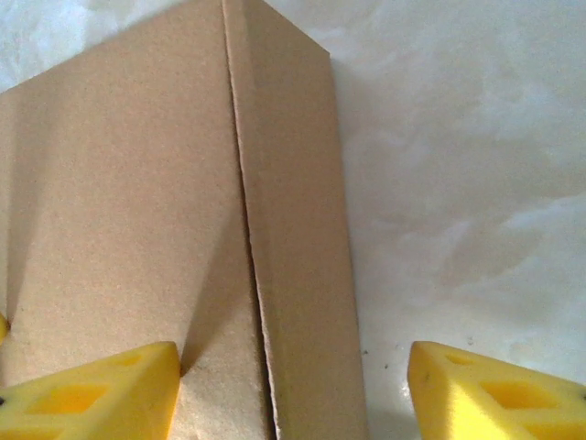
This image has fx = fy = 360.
Q: Range to the surface at (84,237)?
A: ~110 mm
Q: Depth of the panel located at (119,229) from the viewer?
A: ~102 mm
Q: Camera-to-surface at (519,111) range?
A: ~97 mm
Q: What's the distance from my viewpoint to the surface at (345,400)?
A: ~110 mm
Q: Which is further into the scene, the surface at (310,34) or the surface at (319,262)?
A: the surface at (310,34)
Q: From where this photo was taken, how far away is the surface at (219,83)?
A: ~81 mm
